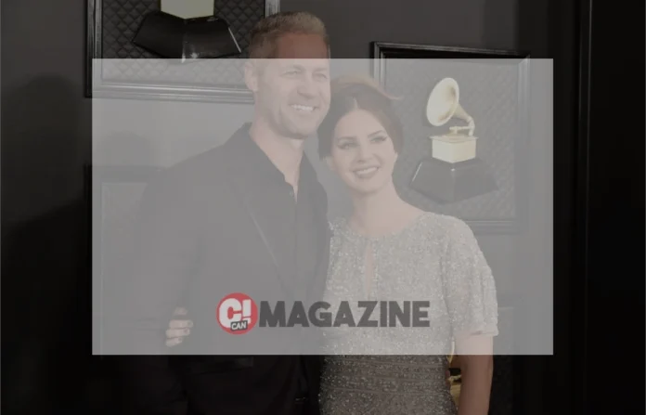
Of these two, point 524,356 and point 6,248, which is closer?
point 6,248

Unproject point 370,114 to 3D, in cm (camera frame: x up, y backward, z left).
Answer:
(19, -141, -10)

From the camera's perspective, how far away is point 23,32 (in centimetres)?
134

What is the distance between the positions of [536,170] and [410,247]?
41cm

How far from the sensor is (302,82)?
1369mm

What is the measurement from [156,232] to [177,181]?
114mm

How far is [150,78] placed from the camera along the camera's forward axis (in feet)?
4.56

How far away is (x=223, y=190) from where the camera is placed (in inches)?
52.9

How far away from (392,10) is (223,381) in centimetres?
87

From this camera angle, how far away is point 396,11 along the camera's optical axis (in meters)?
1.53

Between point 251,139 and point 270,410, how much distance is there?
1.75 feet

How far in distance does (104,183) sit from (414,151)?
2.12ft

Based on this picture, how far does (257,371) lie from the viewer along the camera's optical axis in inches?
52.6

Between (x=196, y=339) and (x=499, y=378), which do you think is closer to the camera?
(x=196, y=339)

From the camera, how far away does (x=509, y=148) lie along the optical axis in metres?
1.56

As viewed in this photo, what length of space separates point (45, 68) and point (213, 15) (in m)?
0.35

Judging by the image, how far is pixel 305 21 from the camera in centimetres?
139

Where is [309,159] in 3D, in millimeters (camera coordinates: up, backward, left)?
(98, -1390, 27)

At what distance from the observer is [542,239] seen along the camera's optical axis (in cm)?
161

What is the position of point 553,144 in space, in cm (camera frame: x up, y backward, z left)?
(15, -161, -54)
